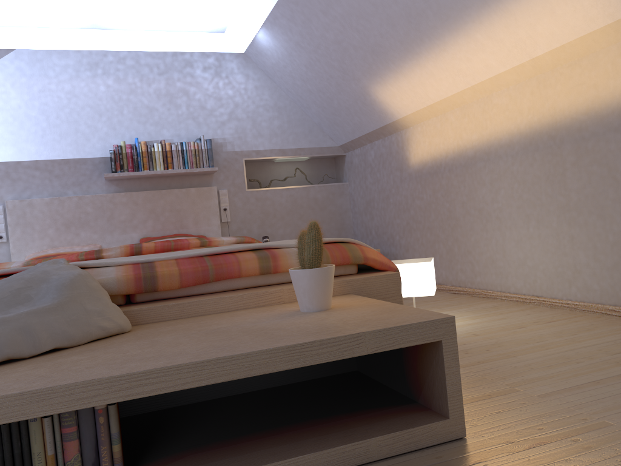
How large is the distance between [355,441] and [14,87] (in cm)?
425

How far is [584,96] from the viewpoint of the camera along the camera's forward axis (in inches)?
101

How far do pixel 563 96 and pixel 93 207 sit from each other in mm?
3503

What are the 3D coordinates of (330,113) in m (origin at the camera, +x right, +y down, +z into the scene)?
(0.18, -1.06, 4.78)

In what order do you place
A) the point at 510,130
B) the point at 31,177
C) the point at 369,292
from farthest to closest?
the point at 31,177
the point at 510,130
the point at 369,292

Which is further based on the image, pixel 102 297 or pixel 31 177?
pixel 31 177

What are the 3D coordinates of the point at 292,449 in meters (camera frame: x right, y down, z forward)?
(-0.04, 0.50, 1.24)

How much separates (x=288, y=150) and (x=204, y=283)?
11.0 ft

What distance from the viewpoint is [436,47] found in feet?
10.4

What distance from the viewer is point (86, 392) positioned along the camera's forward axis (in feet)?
3.44

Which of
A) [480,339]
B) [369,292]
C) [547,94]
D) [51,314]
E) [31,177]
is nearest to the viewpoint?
[51,314]

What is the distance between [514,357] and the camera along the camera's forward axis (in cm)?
201

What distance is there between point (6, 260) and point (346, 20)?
3.18 m

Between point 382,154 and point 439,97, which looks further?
point 382,154

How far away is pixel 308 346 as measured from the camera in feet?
3.95

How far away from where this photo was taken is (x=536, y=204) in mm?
2940

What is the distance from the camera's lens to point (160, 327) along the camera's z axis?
1.60 metres

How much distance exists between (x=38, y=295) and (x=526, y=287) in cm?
255

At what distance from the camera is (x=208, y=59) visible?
4.82 m

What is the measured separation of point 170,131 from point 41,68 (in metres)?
1.11

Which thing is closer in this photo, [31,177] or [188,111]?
[31,177]

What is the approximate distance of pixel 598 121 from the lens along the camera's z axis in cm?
252

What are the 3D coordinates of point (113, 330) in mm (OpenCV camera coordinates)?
(-557, 276, 1518)
